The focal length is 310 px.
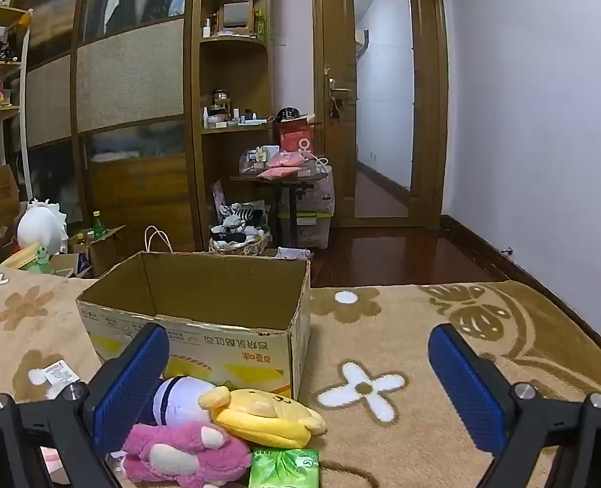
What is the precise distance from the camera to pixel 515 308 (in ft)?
1.361

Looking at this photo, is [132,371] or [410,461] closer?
[132,371]

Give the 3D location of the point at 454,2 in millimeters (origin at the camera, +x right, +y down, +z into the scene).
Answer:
(1051, -1629, 1415)

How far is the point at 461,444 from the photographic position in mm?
214

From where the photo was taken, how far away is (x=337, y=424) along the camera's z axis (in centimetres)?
26.3

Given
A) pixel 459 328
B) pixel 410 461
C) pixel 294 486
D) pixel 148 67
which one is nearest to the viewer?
pixel 294 486

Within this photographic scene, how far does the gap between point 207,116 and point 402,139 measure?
1.282 metres

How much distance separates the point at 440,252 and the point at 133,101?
1.893 m

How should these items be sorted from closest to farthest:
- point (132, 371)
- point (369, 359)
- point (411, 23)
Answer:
1. point (132, 371)
2. point (369, 359)
3. point (411, 23)

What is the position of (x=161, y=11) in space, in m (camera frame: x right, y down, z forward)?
(-0.666, -1.107, 1.048)

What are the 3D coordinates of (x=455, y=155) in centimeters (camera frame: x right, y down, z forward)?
(107.1, -60.7, 188.2)

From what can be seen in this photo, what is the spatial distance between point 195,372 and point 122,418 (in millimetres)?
228

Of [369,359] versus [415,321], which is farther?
[415,321]

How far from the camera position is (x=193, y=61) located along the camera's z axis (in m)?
1.133

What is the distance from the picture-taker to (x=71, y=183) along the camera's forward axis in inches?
55.25

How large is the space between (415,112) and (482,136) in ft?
1.627

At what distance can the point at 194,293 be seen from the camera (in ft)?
1.327

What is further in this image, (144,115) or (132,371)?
(144,115)

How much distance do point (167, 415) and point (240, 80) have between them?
1550mm

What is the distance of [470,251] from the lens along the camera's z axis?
172.3 cm

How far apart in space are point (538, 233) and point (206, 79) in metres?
1.701

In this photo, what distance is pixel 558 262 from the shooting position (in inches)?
38.39

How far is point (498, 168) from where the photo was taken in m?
1.401
